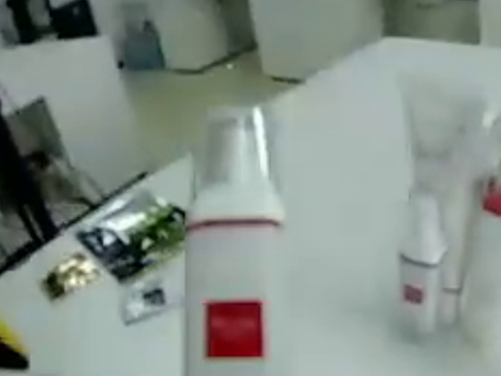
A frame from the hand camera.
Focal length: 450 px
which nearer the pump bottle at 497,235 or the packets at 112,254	pump bottle
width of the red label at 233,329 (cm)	1.4
